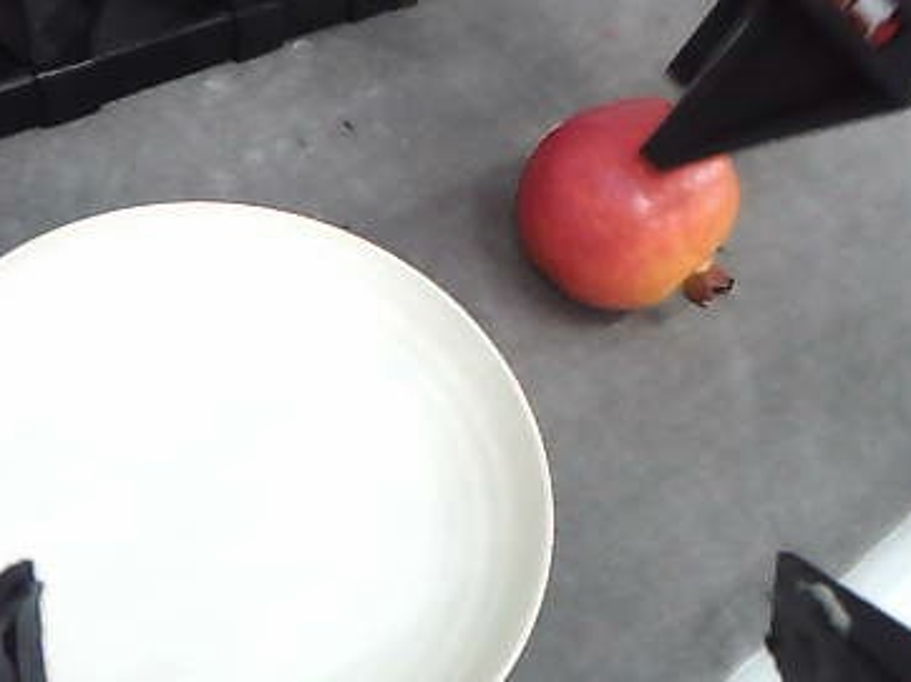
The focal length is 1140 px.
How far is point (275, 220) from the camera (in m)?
0.41
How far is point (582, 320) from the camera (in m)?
0.45
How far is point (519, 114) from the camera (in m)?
0.52
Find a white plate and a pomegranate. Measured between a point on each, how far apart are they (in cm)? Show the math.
White plate: at (257, 451), depth ≈ 37.7 cm
Pomegranate: at (620, 230), depth ≈ 41.1 cm
Offset across the image ≈ 14.7 cm
Depth offset = 41.1 - 37.7 = 3.4 cm
Distance = √(offset across the image² + depth offset²) = √(14.7² + 3.4²) = 15.1 cm
